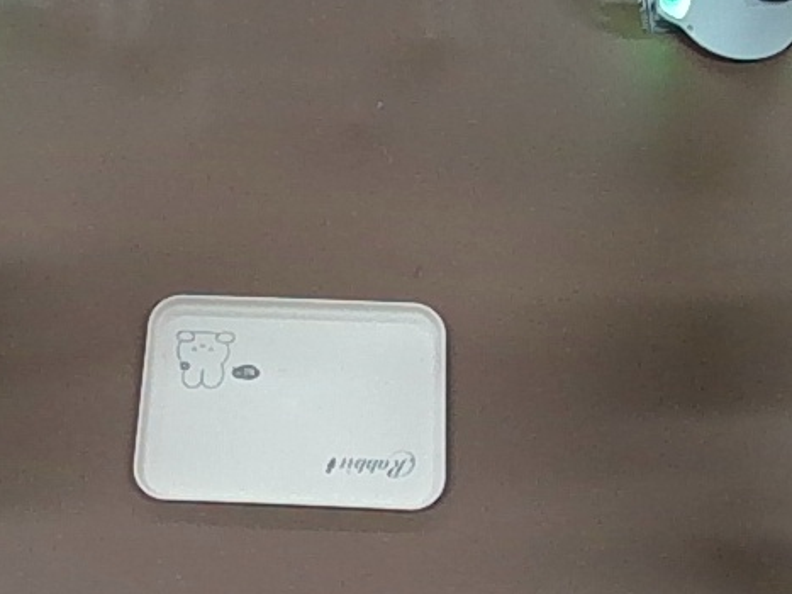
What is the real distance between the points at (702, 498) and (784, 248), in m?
0.298
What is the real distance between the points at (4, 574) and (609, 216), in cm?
72.9
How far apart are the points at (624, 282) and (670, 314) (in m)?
0.057
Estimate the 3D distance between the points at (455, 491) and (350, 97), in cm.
46.4
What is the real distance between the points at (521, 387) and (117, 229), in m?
0.459
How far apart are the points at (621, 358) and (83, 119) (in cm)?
64.1
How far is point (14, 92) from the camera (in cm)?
127.0
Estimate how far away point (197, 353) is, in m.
1.148
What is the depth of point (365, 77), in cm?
125.8
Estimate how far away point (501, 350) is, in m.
1.149
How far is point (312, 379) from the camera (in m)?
1.138
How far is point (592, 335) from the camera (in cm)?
115.3
